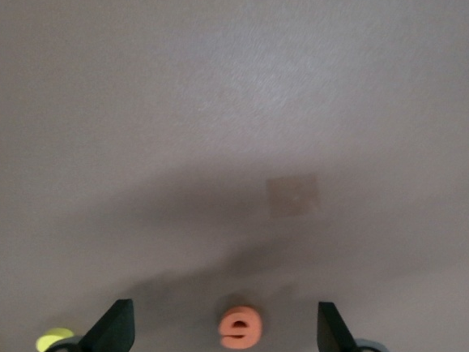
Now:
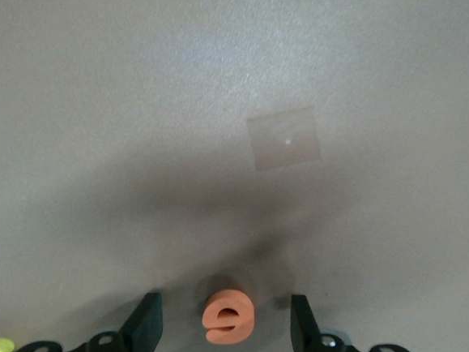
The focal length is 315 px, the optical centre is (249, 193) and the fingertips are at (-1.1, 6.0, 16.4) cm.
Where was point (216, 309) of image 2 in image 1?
[231, 321]
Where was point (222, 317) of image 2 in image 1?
[235, 327]
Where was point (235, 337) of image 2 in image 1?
[244, 344]
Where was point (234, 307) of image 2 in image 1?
[245, 321]
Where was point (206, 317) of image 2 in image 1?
[222, 326]
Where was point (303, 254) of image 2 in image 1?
[311, 279]
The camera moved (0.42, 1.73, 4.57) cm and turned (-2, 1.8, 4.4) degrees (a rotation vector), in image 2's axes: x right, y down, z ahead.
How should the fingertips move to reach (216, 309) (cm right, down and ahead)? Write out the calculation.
Match in image 1: (231, 321)
Lens distortion: small
Corrected for the turn = (231, 321) rotated by (2, -1.8, -4.4) degrees = (231, 310)
Shift in x = 231 − 216 = 15 px
Pixels from centre = 231 − 249 = -18 px
Depth = (focal length × move right − pixels from centre × move ahead) ÷ shift = (315 × 0.42 − (-18) × 4.57) ÷ 15 = (132.3 − (-82.26)) ÷ 15 = 214.56 ÷ 15 = 14.3 cm
Right of the camera = (x − centre x) × depth ÷ focal length = (216 − 249) × 14.3 ÷ 315 = -1.5 cm
Down from the camera = (y − centre y) × depth ÷ focal length = (309 − 193) × 14.3 ÷ 315 = 5.3 cm
From the fingertips = (right, down, depth) − fingertips = (-1.5, 5.3, 14.3) − (-1.1, 6.0, 16.4) = (-0.4, -0.7, -2.1) cm
Between the fingers? yes
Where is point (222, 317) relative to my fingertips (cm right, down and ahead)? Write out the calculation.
Match in image 1: (235, 327)
Lens distortion: small
Corrected for the turn = (235, 327) rotated by (2, -1.8, -4.4) degrees = (235, 315)
Shift in x = 235 − 222 = 13 px
Pixels from centre = 235 − 249 = -14 px
Depth = (focal length × move right − pixels from centre × move ahead) ÷ shift = (315 × 0.42 − (-14) × 4.57) ÷ 13 = (132.3 − (-63.98)) ÷ 13 = 196.28 ÷ 13 = 15.1 cm
Right of the camera = (x − centre x) × depth ÷ focal length = (222 − 249) × 15.1 ÷ 315 = -1.3 cm
Down from the camera = (y − centre y) × depth ÷ focal length = (317 − 193) × 15.1 ÷ 315 = 5.9 cm
From the fingertips = (right, down, depth) − fingertips = (-1.3, 5.9, 15.1) − (-1.1, 6.0, 16.4) = (-0.2, -0.1, -1.3) cm
Between the fingers? yes
